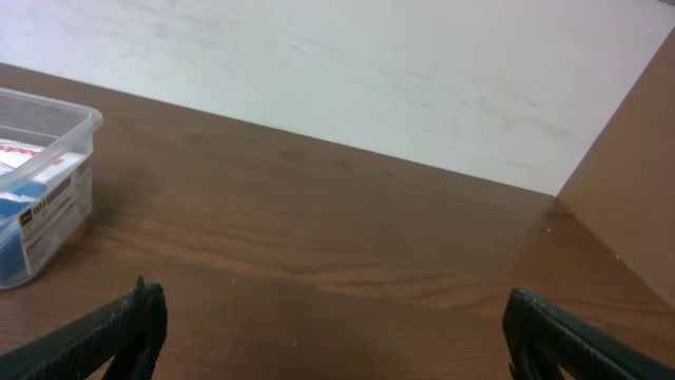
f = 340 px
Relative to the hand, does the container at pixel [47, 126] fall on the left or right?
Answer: Going by the photo, left.
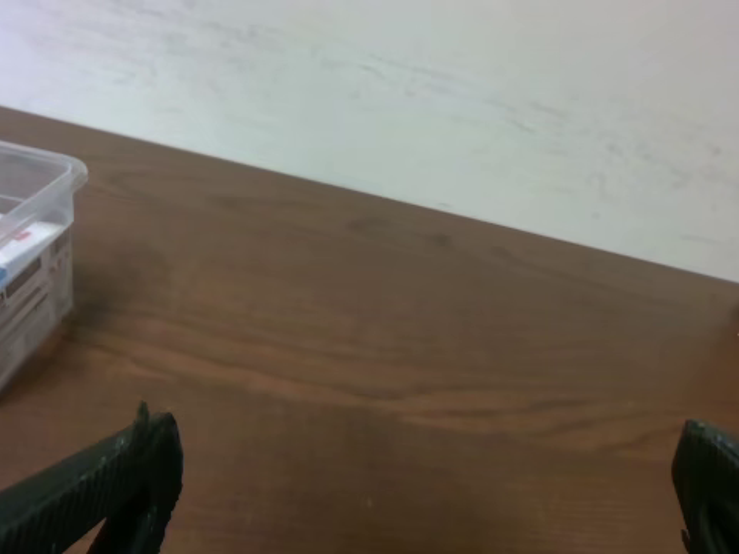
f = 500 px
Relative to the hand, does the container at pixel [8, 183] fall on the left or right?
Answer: Going by the photo, left.
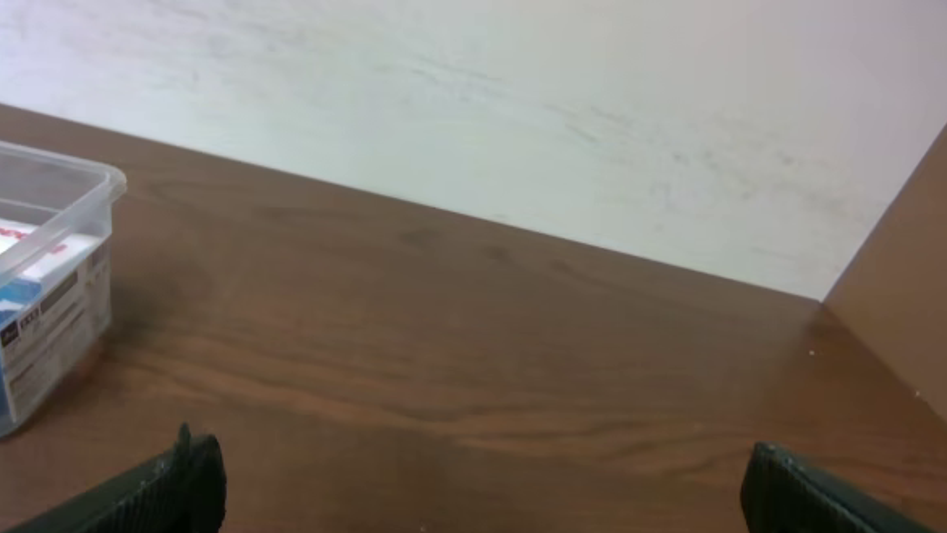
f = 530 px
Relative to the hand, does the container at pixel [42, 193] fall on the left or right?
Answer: Going by the photo, left.
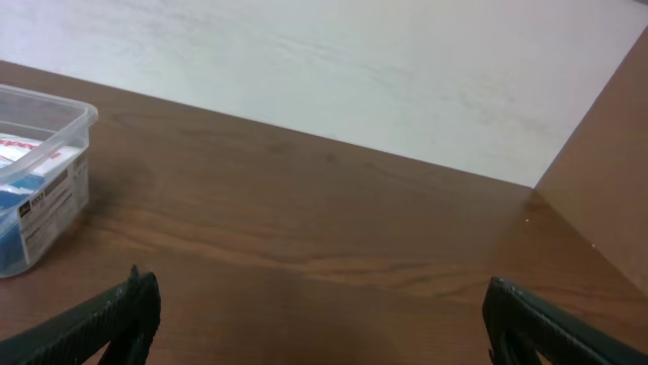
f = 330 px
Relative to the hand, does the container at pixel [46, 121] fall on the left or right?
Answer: Going by the photo, left.
